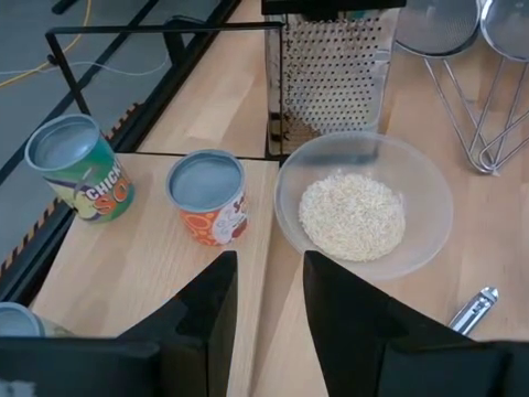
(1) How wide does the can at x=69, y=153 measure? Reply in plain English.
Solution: For the can at x=69, y=153, the width is 62 millimetres.
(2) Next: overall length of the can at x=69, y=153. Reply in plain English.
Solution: The actual length of the can at x=69, y=153 is close to 103 millimetres.
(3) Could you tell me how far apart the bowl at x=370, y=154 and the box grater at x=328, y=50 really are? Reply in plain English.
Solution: Taking depth into account, the bowl at x=370, y=154 and the box grater at x=328, y=50 are 125 millimetres apart.
